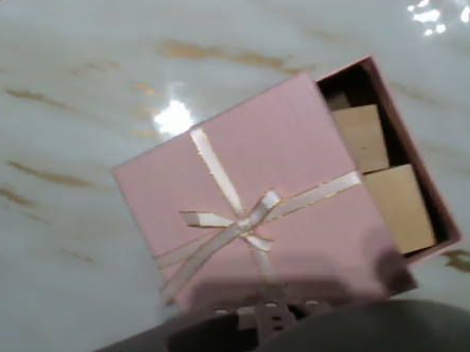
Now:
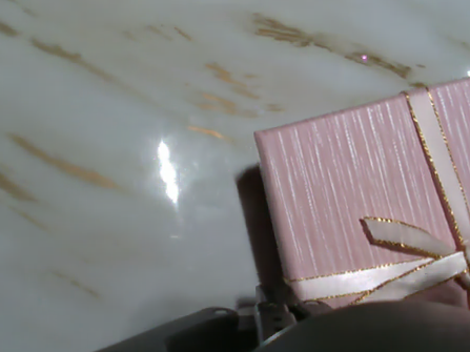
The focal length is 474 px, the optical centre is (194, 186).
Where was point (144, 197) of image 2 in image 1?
[109, 187]
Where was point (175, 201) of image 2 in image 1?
hidden
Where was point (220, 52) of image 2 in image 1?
[143, 73]
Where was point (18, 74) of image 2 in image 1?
[3, 117]
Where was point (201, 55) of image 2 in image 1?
[130, 78]
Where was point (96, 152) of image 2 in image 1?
[69, 163]
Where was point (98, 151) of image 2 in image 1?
[70, 162]
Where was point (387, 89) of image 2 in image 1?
[267, 78]
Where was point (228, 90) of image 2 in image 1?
[154, 101]
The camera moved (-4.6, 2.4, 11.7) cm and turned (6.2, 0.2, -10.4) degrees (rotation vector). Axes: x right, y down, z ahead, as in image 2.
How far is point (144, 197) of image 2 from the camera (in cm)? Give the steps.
In image 1: (109, 187)
Lens distortion: small
Without the rotation = (109, 187) rotated by (-6.2, -0.2, 10.4) degrees = (103, 223)
Shift in x = 103 - 144 = -41 px
Pixels from centre = 103 - 194 = -91 px
Depth = (focal length × move right - pixels from centre × move ahead) / shift = (474 × (-4.6) - (-91) × 11.7) / (-41) = (-2180.4 - (-1064.7)) / (-41) = -1115.7 / (-41) = 27.2 cm
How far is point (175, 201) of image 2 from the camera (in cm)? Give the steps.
In image 1: hidden, so can't triangulate
Depth ≈ 28.0 cm
